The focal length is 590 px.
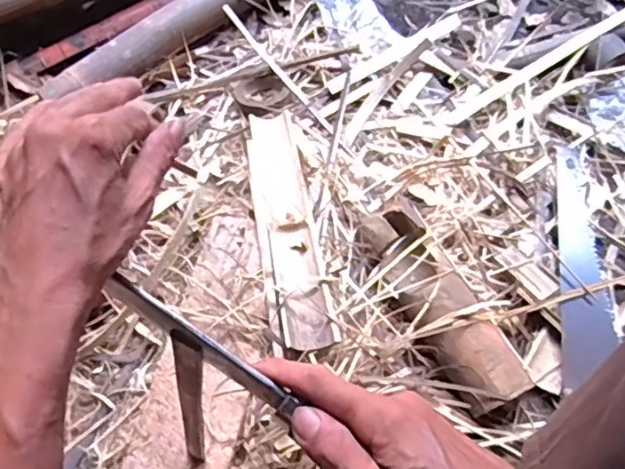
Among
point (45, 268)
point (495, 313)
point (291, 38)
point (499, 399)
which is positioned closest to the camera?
point (45, 268)

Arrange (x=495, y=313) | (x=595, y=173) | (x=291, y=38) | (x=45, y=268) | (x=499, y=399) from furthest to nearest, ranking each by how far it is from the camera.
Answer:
(x=291, y=38) > (x=595, y=173) > (x=495, y=313) > (x=499, y=399) > (x=45, y=268)

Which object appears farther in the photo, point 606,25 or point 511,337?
point 606,25

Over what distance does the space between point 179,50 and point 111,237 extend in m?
0.794

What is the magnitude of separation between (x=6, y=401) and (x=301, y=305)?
0.498m

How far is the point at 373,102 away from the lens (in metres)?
0.952

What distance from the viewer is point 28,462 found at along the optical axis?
0.839 ft

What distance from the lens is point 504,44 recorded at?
1.035 metres

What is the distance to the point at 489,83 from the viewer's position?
0.947 m

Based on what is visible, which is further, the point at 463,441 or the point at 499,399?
the point at 499,399

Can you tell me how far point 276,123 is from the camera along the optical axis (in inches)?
35.77

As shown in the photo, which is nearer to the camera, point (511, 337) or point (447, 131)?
point (511, 337)

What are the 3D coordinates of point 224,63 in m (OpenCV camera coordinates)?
(-0.153, -0.297, 1.030)

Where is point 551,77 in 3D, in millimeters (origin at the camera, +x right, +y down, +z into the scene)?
(396, -259, 982)

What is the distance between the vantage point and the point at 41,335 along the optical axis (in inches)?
10.67

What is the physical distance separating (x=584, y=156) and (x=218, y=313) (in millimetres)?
609

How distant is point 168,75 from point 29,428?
84.4 cm

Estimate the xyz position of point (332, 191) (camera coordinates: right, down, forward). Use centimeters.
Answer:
(2.9, -6.3, 86.4)

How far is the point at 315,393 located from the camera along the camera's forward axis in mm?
313

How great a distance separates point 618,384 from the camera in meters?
0.496

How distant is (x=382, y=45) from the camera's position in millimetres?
1015

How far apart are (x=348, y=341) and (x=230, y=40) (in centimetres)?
60.1

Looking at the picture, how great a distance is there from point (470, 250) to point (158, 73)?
59.2 centimetres
